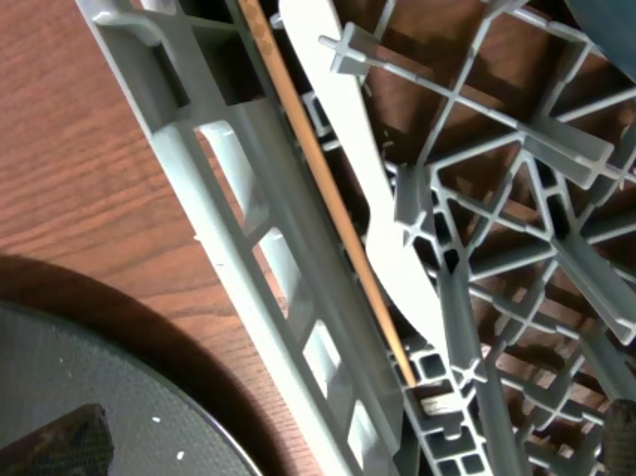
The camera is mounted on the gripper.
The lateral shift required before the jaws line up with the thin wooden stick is 4.0 cm left.
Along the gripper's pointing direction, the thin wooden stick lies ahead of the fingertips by 14.4 cm.
